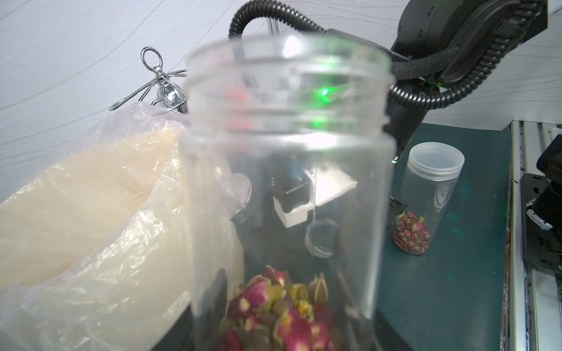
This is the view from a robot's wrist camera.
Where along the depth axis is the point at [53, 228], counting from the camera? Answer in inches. The range from the camera to the point at [53, 228] is 9.7 inches.
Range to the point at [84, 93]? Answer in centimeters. The point at [84, 93] appears at a camera distance of 42.3 centimeters.
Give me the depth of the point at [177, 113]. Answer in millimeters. Measured from the camera, the point at [177, 113] is 266 millimeters away.
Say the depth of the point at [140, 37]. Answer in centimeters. The distance between the lens and the point at [140, 37] is 47.2 centimeters.
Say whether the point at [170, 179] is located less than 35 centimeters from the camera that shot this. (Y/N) Y
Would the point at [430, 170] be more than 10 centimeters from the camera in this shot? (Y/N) Y
